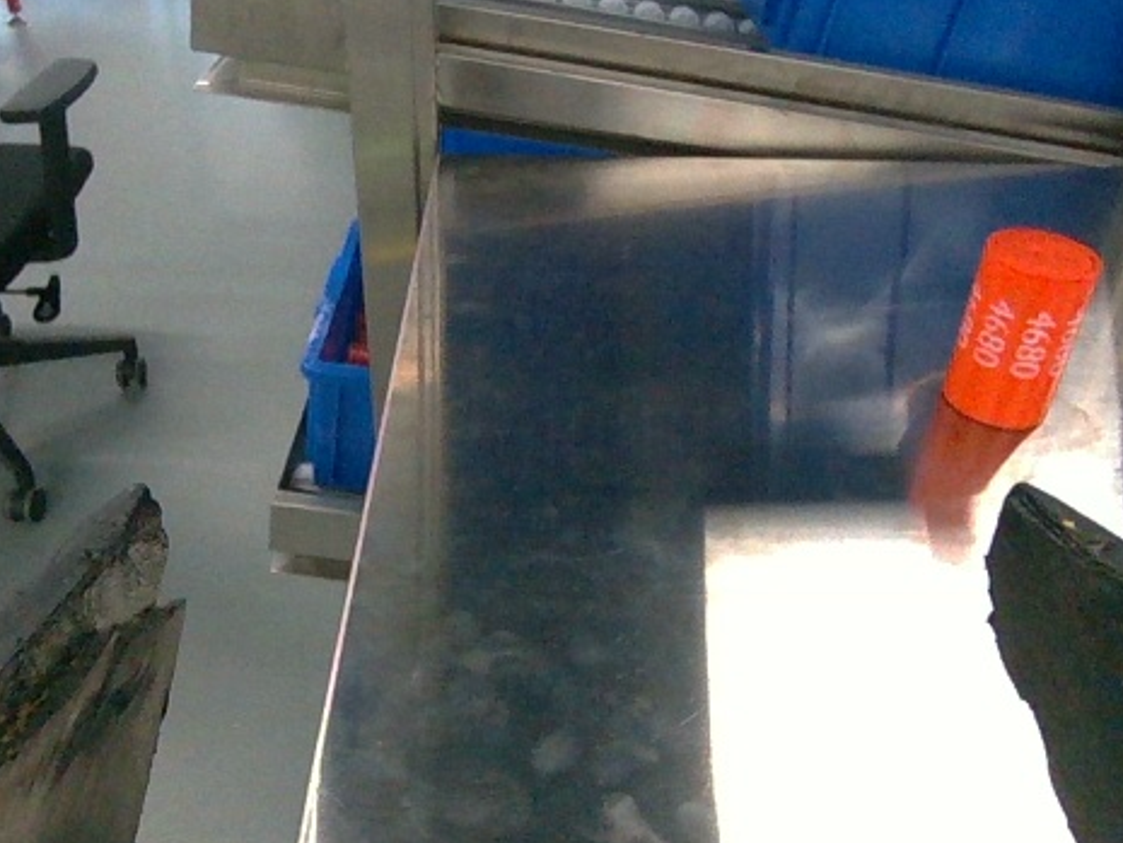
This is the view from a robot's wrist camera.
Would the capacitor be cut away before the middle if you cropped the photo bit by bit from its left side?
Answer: no
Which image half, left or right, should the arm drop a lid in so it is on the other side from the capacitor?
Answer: left
